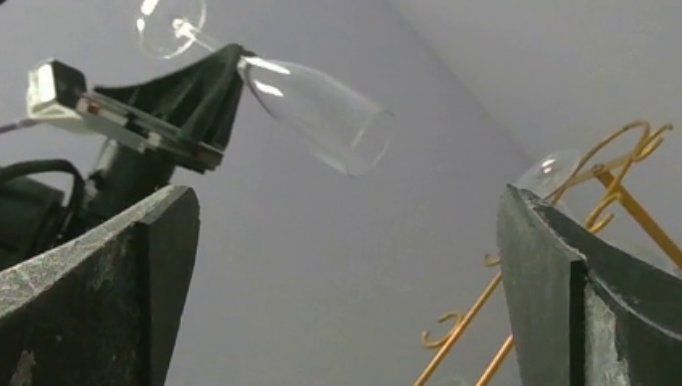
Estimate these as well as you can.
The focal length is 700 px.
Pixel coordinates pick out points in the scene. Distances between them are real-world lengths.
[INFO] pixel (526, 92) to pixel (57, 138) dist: 62 centimetres.
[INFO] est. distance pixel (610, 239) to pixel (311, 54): 52 centimetres.
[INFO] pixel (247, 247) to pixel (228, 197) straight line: 7 centimetres.
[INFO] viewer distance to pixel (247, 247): 91 centimetres.
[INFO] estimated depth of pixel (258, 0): 98 centimetres.
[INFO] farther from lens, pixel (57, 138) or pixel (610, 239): Pixel (610, 239).
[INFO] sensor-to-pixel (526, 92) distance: 97 centimetres.
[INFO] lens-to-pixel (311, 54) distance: 99 centimetres.
